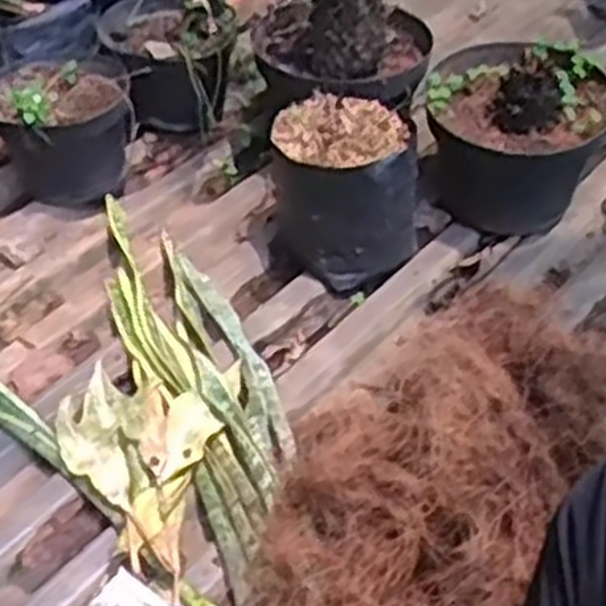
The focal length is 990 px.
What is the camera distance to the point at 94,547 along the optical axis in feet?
2.789

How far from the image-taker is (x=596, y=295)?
1093 millimetres

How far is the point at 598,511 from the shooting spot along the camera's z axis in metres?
0.492

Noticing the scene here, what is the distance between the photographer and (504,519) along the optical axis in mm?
689

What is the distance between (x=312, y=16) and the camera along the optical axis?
44.40 inches

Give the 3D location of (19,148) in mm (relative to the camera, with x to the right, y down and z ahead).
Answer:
(-320, -173, 1144)

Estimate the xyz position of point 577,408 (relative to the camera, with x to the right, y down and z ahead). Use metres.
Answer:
(0.227, 0.087, 0.802)

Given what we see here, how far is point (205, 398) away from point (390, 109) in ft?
1.264

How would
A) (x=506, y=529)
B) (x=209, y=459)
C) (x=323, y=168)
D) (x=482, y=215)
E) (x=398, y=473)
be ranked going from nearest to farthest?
(x=506, y=529) < (x=398, y=473) < (x=209, y=459) < (x=323, y=168) < (x=482, y=215)

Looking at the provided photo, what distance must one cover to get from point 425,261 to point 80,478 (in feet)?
1.460

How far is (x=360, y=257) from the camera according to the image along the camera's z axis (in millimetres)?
1051

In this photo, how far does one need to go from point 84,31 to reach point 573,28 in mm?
748

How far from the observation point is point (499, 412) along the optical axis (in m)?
0.745

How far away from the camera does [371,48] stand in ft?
3.746

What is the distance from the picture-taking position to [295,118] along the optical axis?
1.074 metres

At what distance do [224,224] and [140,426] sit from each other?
31.2cm

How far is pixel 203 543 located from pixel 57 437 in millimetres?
173

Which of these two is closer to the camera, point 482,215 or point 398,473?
point 398,473

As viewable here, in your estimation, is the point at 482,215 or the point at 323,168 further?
the point at 482,215

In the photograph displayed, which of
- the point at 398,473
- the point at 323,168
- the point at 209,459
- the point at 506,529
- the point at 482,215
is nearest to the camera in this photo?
the point at 506,529

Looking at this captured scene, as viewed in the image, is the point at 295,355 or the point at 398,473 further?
the point at 295,355

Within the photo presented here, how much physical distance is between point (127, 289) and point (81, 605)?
37.2 cm

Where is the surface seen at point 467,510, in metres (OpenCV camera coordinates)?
(0.118, 0.148, 0.695)
